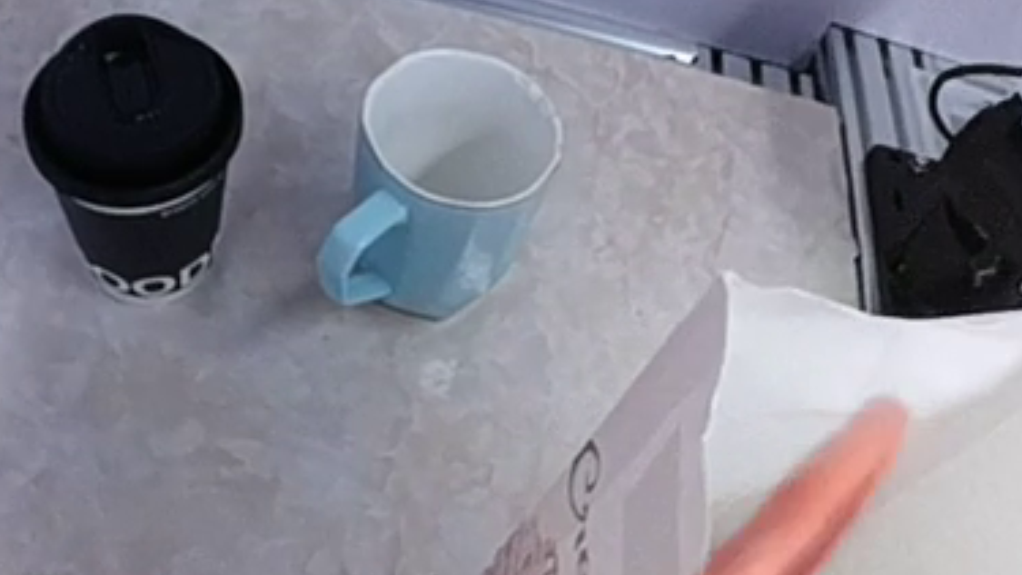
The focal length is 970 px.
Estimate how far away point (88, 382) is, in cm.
41.1
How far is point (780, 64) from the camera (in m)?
0.68
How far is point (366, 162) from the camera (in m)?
0.38
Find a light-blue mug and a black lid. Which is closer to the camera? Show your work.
Light-blue mug: at (459, 132), depth ≈ 41.7 cm
Black lid: at (137, 104), depth ≈ 36.4 cm
Compare the depths: 36.4 < 41.7
Closer: black lid
